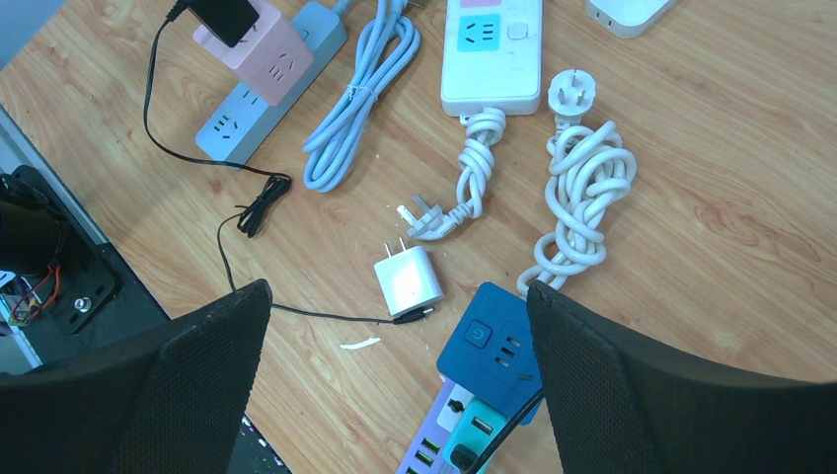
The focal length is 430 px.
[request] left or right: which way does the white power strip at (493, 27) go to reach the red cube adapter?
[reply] Left
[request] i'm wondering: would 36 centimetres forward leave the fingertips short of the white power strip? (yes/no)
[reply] No
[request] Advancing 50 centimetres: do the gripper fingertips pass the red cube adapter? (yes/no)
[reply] Yes
